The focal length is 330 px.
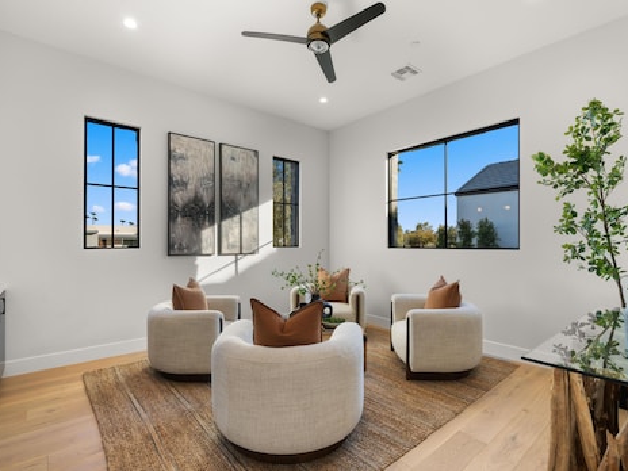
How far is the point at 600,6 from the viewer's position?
2.61m

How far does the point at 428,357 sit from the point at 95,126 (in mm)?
3972

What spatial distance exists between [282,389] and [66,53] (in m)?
3.75

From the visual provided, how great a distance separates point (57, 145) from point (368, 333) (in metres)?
3.95

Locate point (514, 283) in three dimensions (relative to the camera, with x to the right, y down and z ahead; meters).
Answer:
(2.03, 0.48, 3.34)

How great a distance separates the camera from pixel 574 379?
138 cm

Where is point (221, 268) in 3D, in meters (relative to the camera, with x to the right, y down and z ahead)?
(-1.19, 0.42, 4.26)

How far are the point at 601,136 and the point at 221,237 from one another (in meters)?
3.73

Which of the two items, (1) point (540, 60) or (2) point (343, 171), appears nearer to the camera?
(1) point (540, 60)

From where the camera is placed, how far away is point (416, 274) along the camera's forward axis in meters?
4.24

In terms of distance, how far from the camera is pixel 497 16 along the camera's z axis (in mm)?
2742

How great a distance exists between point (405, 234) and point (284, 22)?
288 centimetres

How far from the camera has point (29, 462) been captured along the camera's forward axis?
1.83m

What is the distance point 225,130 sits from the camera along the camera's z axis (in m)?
4.33

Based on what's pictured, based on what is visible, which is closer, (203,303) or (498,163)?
(203,303)

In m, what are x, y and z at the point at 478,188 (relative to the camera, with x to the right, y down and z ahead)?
(1.86, -0.53, 3.74)

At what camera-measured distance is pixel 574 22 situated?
9.22 ft

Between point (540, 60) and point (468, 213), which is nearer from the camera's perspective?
point (540, 60)

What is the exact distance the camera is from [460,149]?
153 inches

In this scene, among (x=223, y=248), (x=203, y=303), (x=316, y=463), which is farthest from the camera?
(x=223, y=248)

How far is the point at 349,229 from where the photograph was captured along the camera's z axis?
514cm

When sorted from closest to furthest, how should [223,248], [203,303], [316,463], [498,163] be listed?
[316,463] → [203,303] → [498,163] → [223,248]

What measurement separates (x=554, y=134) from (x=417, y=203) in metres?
1.63
